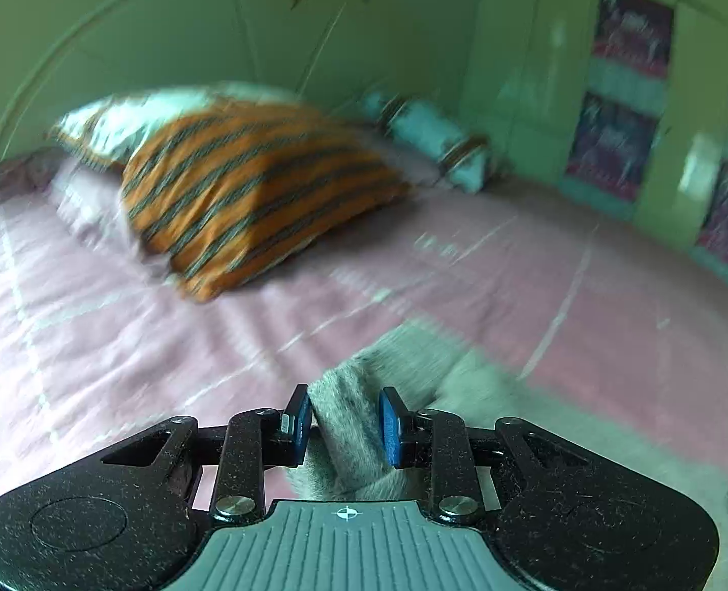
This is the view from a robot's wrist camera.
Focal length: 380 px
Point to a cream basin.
not in this picture

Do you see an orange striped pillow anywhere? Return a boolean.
true

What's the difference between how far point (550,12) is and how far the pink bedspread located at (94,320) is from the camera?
100.3 cm

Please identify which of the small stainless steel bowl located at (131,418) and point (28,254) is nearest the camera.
not in the image

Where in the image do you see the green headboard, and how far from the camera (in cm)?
(195,35), 57.3 cm

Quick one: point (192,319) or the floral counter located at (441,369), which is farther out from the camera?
not visible

